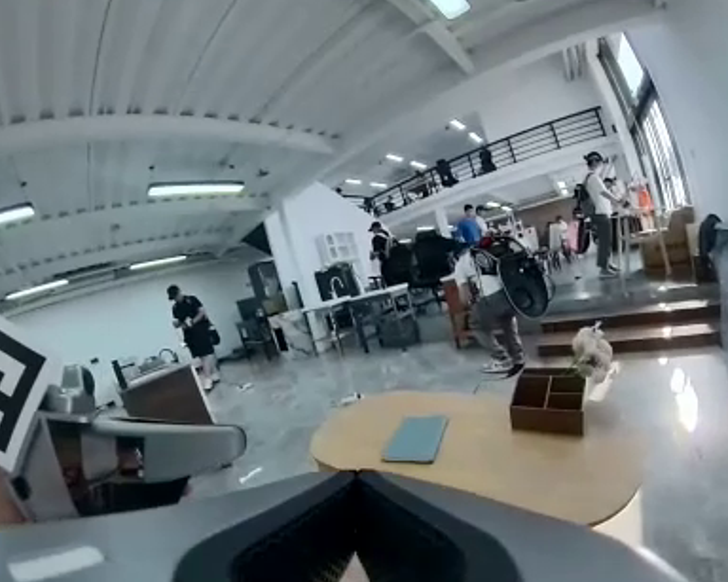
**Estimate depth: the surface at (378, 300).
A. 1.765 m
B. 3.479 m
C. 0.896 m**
B

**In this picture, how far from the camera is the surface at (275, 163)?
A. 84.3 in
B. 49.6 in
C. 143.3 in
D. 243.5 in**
C

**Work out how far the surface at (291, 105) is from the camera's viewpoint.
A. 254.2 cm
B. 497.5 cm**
A

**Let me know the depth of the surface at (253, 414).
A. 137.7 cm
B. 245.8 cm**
B

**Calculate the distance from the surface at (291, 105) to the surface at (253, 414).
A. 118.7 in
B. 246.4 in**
A

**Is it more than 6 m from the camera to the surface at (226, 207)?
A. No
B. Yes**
A

